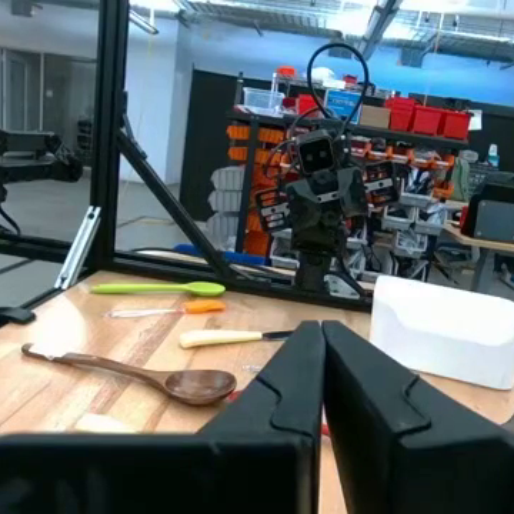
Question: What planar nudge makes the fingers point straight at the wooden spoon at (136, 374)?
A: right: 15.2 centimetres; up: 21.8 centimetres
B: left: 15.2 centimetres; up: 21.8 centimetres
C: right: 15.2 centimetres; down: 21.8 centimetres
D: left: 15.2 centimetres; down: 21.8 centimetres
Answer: D: left: 15.2 centimetres; down: 21.8 centimetres

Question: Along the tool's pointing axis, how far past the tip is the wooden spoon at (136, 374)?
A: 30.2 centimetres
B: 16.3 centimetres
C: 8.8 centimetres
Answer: A: 30.2 centimetres

